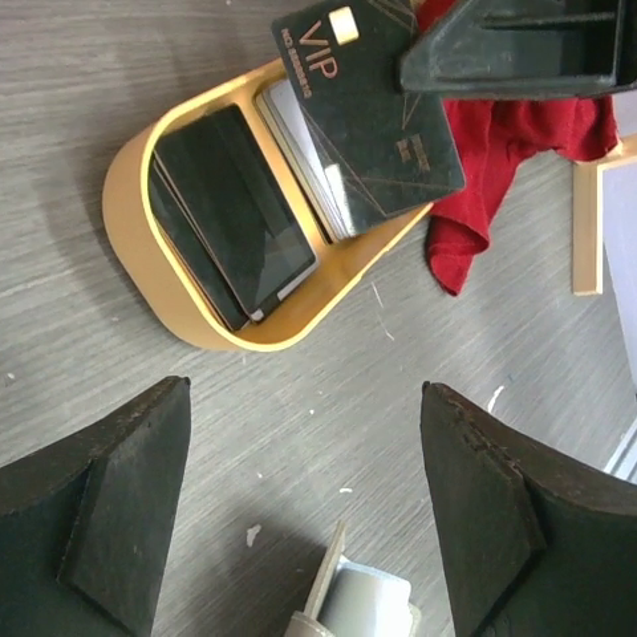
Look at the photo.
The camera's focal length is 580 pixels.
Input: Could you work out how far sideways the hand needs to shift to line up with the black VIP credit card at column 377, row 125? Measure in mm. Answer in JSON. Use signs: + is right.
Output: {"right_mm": 27}
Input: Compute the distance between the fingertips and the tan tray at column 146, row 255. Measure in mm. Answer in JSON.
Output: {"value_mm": 94}
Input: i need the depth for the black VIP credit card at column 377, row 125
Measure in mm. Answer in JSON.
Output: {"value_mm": 219}
